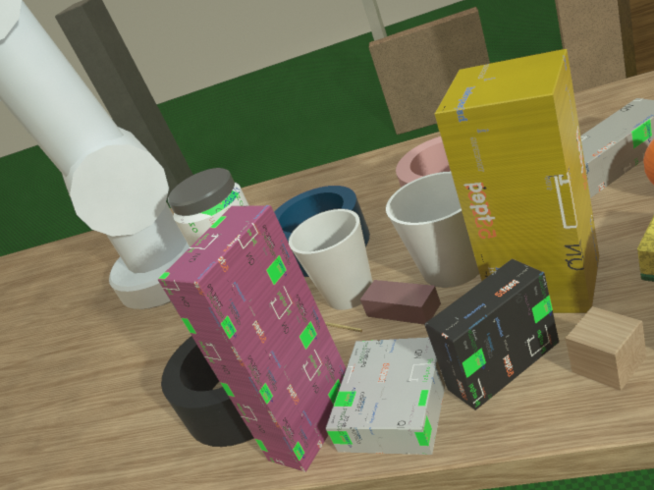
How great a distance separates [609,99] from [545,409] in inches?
18.61

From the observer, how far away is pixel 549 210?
1.531 ft

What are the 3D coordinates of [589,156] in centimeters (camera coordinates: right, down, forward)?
(24.8, -8.3, 62.1)

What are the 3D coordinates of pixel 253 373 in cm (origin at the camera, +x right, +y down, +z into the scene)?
(-4.8, 8.5, 42.7)

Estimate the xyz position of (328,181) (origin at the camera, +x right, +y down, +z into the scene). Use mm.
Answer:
(2, -85, 864)

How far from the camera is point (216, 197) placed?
2.019 ft

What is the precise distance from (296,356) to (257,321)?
51mm

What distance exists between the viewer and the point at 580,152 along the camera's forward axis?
1.634 feet

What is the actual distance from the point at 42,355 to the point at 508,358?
0.542 metres

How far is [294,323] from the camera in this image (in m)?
0.460

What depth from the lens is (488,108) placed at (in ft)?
1.432

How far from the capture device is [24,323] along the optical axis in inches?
32.81

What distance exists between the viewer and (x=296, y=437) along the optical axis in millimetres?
465

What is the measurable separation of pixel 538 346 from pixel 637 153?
27.4cm

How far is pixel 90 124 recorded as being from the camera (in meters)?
0.668

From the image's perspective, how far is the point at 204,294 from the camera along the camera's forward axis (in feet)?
1.276

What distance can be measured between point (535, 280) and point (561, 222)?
0.047 meters

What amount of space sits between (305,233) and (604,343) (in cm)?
29.3
